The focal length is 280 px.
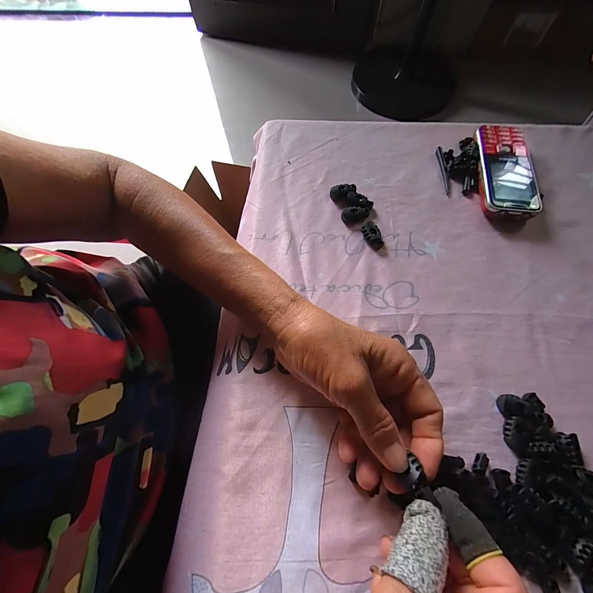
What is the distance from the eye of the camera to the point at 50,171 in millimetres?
197

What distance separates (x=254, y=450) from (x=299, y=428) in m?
0.039

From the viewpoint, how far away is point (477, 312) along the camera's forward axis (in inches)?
10.07

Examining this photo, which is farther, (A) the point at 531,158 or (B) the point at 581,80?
(B) the point at 581,80

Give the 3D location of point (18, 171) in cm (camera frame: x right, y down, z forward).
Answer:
(-18.2, -8.2, 18.0)

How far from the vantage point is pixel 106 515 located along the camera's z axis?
0.188m

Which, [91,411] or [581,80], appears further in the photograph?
[581,80]

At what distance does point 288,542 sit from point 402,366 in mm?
148

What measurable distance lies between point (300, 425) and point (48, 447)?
15.7 cm

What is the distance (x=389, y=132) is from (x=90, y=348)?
0.380 m

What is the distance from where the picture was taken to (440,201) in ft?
0.992

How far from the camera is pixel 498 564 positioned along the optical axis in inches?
5.16

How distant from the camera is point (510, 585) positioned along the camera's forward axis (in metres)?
0.124

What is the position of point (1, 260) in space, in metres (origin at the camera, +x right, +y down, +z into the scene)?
(-0.199, -0.024, 0.186)

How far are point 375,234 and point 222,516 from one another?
10.70 inches

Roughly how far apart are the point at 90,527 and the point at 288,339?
167mm

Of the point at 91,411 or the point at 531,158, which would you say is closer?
the point at 91,411

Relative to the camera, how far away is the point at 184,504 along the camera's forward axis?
0.227 meters

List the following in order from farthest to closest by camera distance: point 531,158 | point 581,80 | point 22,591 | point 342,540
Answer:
1. point 581,80
2. point 531,158
3. point 342,540
4. point 22,591

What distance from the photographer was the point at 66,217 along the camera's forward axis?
0.211 m

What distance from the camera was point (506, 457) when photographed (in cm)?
21.3

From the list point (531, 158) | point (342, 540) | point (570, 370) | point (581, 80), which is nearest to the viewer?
point (342, 540)

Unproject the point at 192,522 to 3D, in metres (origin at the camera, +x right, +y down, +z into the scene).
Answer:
(-0.081, 0.175, 0.213)
